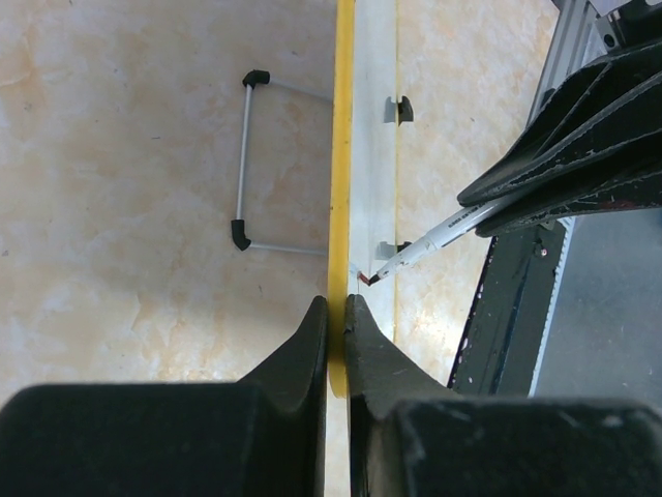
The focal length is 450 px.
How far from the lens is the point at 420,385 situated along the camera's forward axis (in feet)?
0.254

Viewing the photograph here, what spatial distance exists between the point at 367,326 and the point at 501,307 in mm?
452

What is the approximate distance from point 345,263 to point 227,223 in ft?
0.799

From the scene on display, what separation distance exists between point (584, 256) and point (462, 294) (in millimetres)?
244

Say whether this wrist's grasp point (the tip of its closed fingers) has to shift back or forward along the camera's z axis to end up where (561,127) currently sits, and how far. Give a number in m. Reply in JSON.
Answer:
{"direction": "forward", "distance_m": 0.032}

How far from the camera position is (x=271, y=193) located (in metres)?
0.390

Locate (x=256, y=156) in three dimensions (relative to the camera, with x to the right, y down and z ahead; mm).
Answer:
(-65, -79, 387)

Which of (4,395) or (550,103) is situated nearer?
(550,103)

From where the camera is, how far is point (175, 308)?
0.340 meters

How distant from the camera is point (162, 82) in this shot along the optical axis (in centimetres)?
35.4

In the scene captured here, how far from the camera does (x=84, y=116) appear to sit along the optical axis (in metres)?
0.324

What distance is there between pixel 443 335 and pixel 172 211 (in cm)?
29.8

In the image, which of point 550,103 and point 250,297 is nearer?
point 550,103

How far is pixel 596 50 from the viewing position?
2.292ft

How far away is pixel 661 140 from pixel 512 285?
1.323 feet

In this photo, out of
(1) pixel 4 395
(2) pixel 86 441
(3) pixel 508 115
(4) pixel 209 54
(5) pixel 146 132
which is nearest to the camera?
(2) pixel 86 441

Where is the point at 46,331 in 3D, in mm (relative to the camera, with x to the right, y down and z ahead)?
(-189, 55, 298)

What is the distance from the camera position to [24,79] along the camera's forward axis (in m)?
0.308

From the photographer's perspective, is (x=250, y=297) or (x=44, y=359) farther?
(x=250, y=297)

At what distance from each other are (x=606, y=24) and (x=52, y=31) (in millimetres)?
349

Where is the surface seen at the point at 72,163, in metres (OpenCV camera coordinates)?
(-0.182, -0.060, 0.317)

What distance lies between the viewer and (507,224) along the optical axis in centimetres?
19.1

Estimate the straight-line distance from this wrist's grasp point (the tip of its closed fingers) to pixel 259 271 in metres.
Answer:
0.237

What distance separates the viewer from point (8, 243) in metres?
0.293

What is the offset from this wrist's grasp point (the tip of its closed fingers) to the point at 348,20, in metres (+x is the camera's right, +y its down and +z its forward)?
(0.003, -0.100, 0.008)

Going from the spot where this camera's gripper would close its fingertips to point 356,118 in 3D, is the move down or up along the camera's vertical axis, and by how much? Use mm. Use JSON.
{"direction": "up", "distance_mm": 67}

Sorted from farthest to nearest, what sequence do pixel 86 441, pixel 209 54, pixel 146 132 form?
pixel 209 54, pixel 146 132, pixel 86 441
